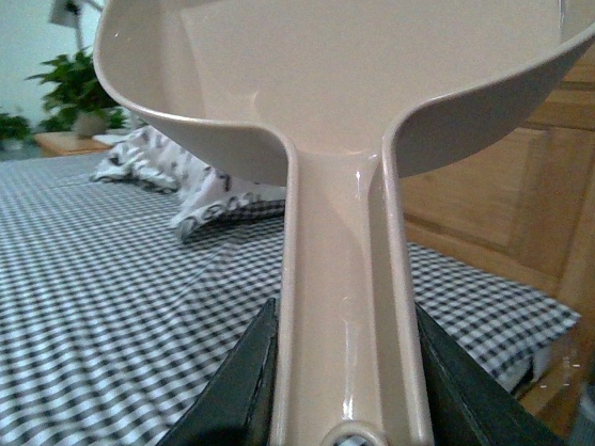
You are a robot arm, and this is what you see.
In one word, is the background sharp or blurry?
Blurry
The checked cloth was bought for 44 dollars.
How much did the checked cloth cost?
The checked cloth cost 44 dollars.
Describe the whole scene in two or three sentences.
A pale pink object with a wide, flared top and a long, rounded handle-like lower part is held upright close to the camera, with dark gripper parts at the bottom. Behind it is a surface covered in a dark and white checked cloth, with a crumpled patterned fabric lying on it. A green potted plant stands in the background on the left, and there is a wooden panel on the right.
Where along the depth axis is the point at <241, 292>, counting from the camera (millimeters)? Answer in a sentence.
The distance between the camera and the point at <241, 292> comes out to 629 millimeters.
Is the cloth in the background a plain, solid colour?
No, it has a checked pattern.
